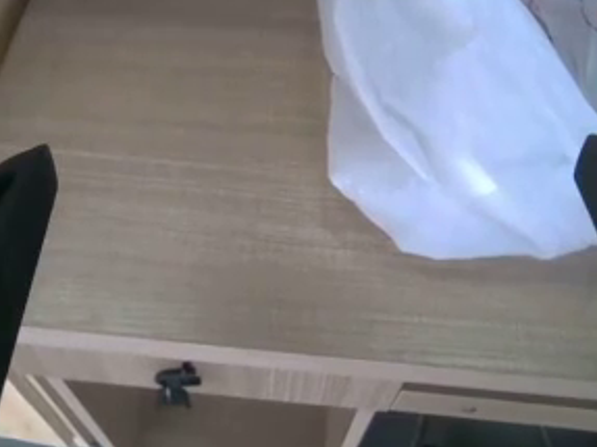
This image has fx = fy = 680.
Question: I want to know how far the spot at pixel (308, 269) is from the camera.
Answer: Approx. 16.8 inches

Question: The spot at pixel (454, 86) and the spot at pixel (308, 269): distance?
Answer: Approx. 5.4 inches

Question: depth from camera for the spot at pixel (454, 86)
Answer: Approx. 15.3 inches

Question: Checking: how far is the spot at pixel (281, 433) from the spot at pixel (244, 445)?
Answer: Approx. 2.1 inches

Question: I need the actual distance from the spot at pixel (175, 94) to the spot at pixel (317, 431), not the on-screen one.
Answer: Approx. 23.7 inches

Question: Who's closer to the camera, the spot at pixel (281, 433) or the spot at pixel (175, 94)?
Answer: The spot at pixel (175, 94)

